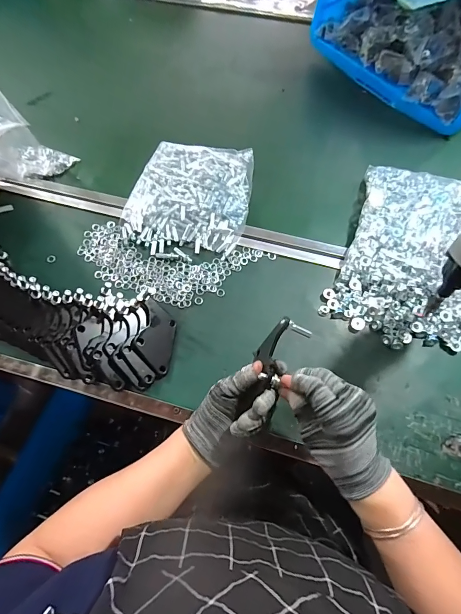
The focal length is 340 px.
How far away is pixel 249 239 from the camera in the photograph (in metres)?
0.55

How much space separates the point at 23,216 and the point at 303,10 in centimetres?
84.8

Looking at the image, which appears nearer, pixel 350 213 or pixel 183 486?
pixel 183 486

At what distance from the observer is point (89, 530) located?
330mm

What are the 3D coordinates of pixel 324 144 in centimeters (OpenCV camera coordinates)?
(18.6, -32.1, 67.3)

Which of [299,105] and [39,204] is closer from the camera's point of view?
[39,204]

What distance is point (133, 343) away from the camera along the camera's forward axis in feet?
1.54

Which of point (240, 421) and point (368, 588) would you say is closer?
point (368, 588)

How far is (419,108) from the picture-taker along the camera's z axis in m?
0.66

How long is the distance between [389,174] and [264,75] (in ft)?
1.26

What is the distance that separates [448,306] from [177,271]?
406 millimetres

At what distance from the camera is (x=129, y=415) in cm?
110.5

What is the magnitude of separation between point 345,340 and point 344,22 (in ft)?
2.15

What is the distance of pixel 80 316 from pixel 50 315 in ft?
0.15

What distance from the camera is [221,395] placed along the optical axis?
1.254 feet

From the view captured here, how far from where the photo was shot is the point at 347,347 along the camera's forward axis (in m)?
0.49

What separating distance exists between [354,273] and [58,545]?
48.6 cm

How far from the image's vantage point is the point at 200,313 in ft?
1.71

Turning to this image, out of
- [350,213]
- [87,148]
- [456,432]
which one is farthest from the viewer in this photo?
[87,148]

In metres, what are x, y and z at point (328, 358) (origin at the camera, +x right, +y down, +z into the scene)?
(0.140, 0.074, 0.488)

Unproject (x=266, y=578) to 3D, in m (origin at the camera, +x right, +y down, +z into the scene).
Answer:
(0.026, 0.194, 0.243)

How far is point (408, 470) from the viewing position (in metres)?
0.42

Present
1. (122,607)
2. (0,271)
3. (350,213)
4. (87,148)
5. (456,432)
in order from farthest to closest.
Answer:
1. (87,148)
2. (350,213)
3. (0,271)
4. (456,432)
5. (122,607)
